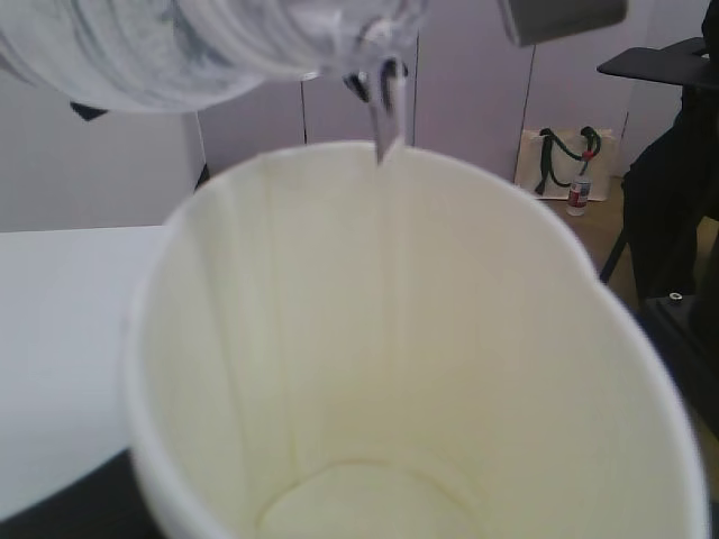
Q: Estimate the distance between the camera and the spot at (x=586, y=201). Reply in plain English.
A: The depth of the spot at (x=586, y=201) is 197cm.
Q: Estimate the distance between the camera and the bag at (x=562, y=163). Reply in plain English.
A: The depth of the bag at (x=562, y=163) is 201cm.
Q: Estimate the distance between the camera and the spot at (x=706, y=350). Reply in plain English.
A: The depth of the spot at (x=706, y=350) is 31cm.
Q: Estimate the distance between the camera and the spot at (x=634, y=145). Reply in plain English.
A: The depth of the spot at (x=634, y=145) is 211cm.
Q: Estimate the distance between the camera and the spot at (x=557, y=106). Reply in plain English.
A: The depth of the spot at (x=557, y=106) is 200cm.
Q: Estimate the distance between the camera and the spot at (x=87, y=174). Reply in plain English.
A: The depth of the spot at (x=87, y=174) is 110cm.
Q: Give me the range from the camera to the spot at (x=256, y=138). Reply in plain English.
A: In camera coordinates, the spot at (x=256, y=138) has a depth of 201cm.
